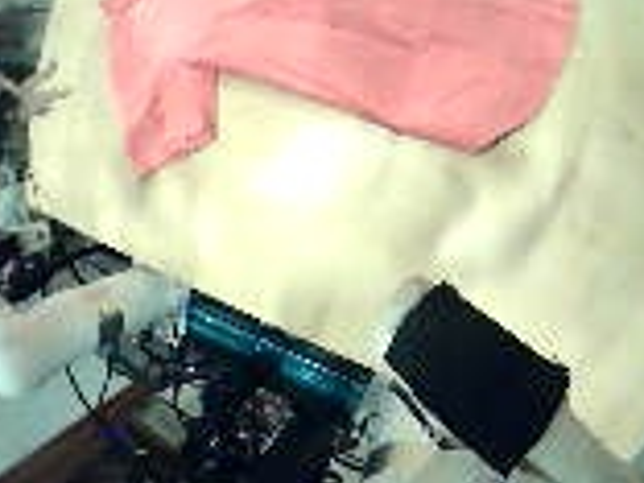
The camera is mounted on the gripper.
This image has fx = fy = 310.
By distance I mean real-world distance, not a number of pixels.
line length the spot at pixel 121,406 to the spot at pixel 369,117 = 173.9 cm
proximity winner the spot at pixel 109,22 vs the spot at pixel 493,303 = the spot at pixel 493,303
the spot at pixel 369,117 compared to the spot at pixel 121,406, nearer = the spot at pixel 369,117
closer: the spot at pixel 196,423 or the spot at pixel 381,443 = the spot at pixel 381,443
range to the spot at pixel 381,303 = 34.2 cm
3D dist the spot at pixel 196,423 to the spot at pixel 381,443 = 55.1 cm
